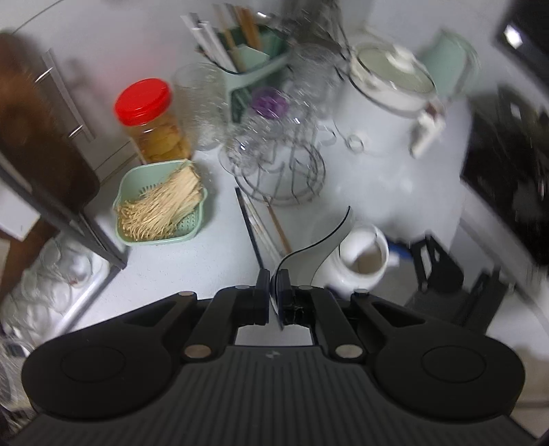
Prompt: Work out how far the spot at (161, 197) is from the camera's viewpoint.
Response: 13.5 inches.

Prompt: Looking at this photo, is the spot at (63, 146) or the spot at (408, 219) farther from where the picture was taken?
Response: The spot at (408, 219).

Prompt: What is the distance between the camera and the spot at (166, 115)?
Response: 13.2 inches.

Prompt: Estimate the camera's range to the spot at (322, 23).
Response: 18.4 inches.

